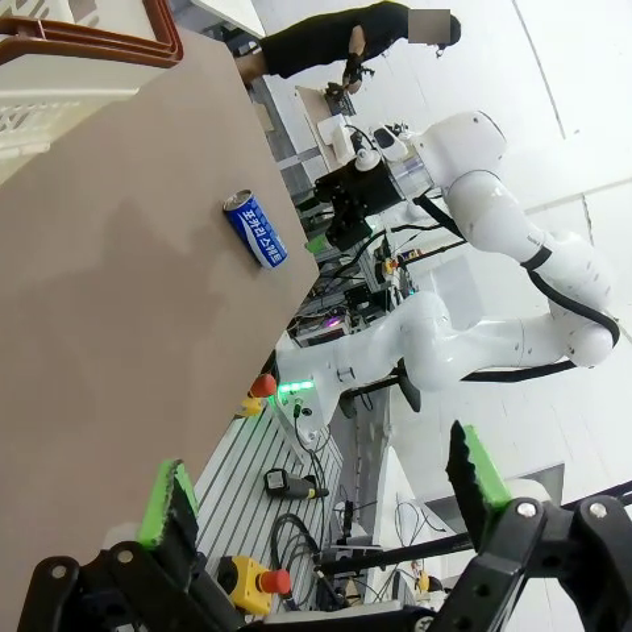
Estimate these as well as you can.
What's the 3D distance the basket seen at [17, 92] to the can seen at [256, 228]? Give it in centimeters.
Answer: 59 centimeters
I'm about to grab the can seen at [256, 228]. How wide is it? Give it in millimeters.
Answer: 56 millimeters
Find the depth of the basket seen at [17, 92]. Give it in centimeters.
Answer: 16 centimeters
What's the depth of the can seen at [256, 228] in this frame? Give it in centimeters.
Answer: 75 centimeters
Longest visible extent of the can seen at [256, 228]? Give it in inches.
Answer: 6 inches
